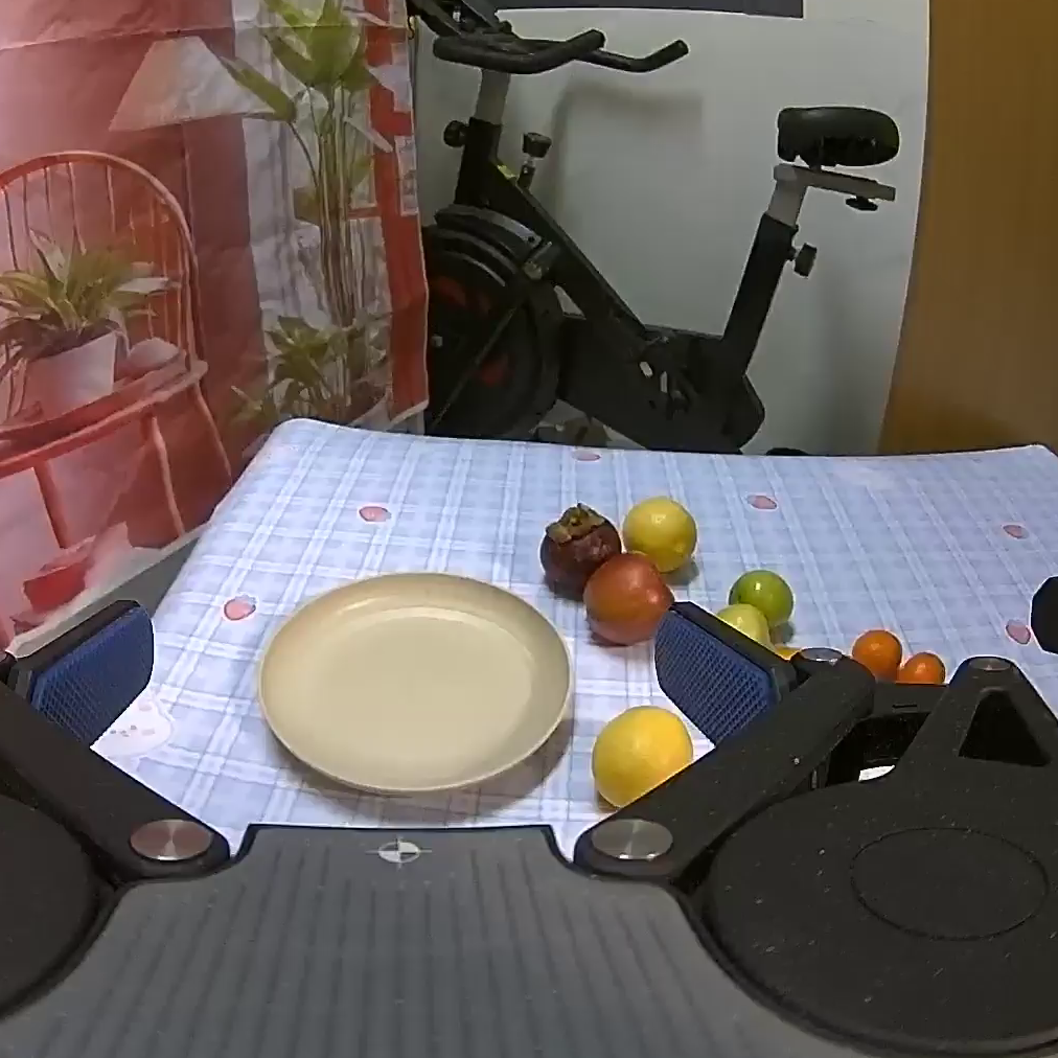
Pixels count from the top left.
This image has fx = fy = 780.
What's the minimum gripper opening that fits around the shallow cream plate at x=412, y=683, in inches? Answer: ~7.6 in
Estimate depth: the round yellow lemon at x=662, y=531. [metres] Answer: ~0.551 m
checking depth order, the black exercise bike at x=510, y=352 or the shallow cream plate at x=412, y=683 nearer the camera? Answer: The shallow cream plate
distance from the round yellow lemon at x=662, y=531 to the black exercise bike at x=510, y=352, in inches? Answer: ~40.0 in
